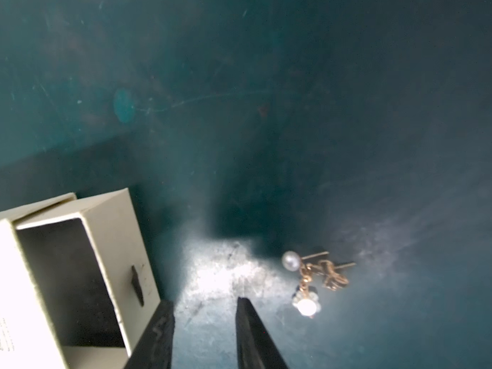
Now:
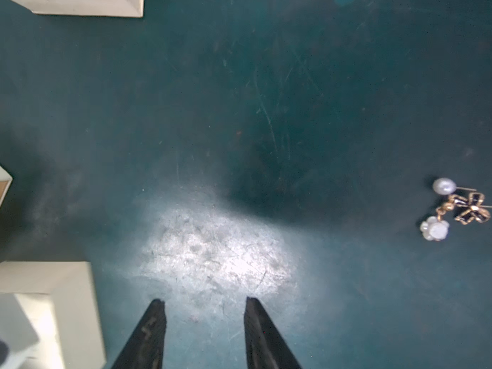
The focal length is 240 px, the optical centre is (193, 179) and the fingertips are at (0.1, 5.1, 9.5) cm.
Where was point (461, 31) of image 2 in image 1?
[237, 104]
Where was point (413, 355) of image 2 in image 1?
out of view
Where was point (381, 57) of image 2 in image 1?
[180, 154]
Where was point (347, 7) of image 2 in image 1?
[132, 121]
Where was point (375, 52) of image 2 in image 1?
[173, 152]
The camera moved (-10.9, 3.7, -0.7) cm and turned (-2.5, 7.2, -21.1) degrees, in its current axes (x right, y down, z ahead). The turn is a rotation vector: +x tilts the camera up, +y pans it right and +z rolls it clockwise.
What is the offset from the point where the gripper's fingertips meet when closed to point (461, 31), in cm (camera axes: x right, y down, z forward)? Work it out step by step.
Match in image 1: (237, 104)
Lens distortion: small
Without the rotation = (237, 104) rotated by (2.5, -7.2, 21.1) degrees = (233, 110)
Parallax in x = 233 - 461 = -228 px
Pixels from centre = 233 - 193 = 40 px
Depth = (focal length * move right - pixels from centre * move ahead) / parallax = (240 * (-10.9) - 40 * (-0.7)) / (-228) = (-2616 - (-28)) / (-228) = -2588 / (-228) = 11.4 cm
Right of the camera ~ 12.8 cm
Down from the camera ~ -6.6 cm
Offset = (right, down, depth) - fingertips = (12.8, -6.6, 11.4) - (0.1, 5.1, 9.5) = (12.7, -11.7, 1.9) cm
Is that point where the fingertips would close? no
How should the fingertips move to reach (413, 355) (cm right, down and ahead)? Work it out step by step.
Match in image 1: out of view, so can't triangulate
Estimated depth ~ 13.7 cm
Right of the camera ~ 12.6 cm
Down from the camera ~ 9.4 cm
Offset = (right, down, depth) - fingertips = (12.6, 9.4, 13.7) - (0.1, 5.1, 9.5) = (12.5, 4.3, 4.2) cm
Is that point where the fingertips would close? no
